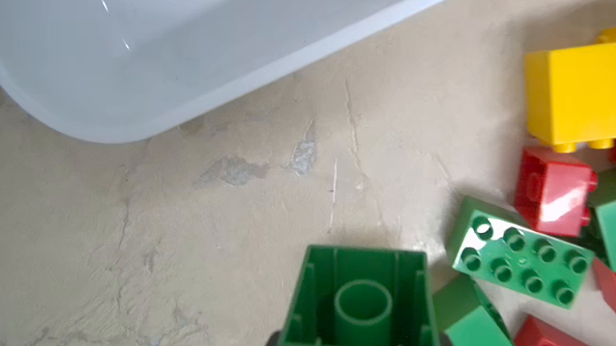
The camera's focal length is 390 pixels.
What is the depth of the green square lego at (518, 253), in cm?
18.2
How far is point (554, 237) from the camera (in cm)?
19.1
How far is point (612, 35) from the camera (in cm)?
17.8
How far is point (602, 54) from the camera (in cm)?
16.5
